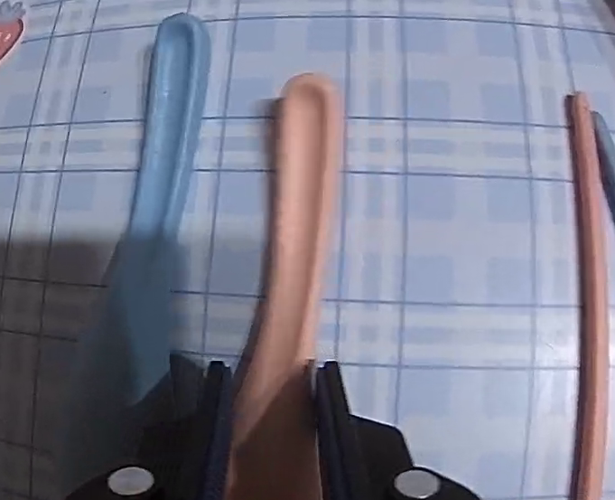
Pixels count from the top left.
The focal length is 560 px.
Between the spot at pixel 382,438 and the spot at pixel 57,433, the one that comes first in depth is the spot at pixel 382,438.
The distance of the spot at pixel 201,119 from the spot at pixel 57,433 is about 0.101m.
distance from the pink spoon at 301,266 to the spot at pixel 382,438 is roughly 0.057m
